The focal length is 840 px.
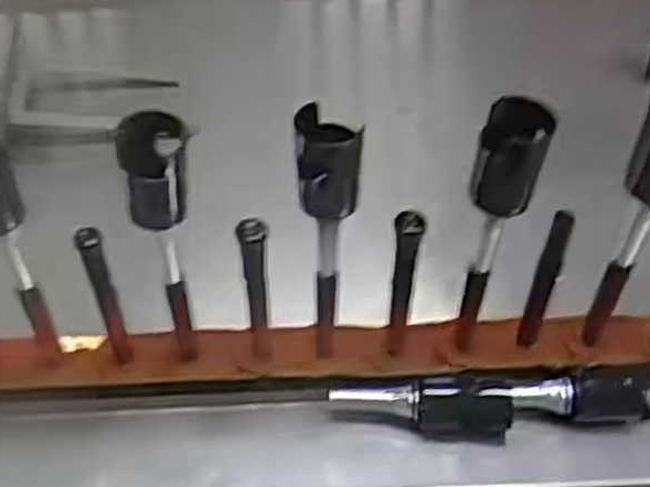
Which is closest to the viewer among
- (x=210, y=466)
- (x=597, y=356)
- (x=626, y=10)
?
(x=597, y=356)

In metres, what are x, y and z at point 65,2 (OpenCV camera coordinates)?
(-0.342, -0.318, 1.095)

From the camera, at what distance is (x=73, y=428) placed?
2.315ft

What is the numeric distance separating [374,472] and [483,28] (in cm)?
66.1

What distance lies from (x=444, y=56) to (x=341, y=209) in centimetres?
66.8

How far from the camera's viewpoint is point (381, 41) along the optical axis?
3.706 ft

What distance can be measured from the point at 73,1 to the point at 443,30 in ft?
1.607

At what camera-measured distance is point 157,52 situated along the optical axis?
44.87 inches

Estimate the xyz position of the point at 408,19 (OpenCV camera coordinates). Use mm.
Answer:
(111, -297, 1118)

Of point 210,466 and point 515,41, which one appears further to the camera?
point 515,41

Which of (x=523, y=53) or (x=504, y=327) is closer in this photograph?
(x=504, y=327)

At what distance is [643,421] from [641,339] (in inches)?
2.40

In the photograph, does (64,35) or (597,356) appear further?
(64,35)

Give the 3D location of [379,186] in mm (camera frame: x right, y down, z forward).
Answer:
(76, -80, 1194)

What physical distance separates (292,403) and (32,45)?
702 mm

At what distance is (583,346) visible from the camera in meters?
0.658

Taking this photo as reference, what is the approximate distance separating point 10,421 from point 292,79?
24.73 inches

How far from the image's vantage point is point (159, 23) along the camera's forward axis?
3.670 feet

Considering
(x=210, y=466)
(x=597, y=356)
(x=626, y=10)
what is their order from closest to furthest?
(x=597, y=356), (x=210, y=466), (x=626, y=10)

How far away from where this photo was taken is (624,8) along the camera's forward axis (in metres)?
1.059

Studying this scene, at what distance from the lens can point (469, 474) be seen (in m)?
0.638

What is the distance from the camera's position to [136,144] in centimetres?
49.1

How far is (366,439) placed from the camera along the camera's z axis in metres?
0.671
